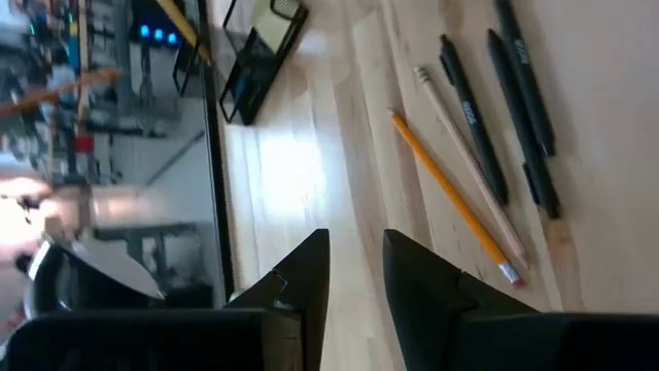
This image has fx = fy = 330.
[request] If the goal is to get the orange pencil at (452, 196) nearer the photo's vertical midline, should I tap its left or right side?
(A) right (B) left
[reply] (A) right
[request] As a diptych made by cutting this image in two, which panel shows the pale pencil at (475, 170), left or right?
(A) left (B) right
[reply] (B) right
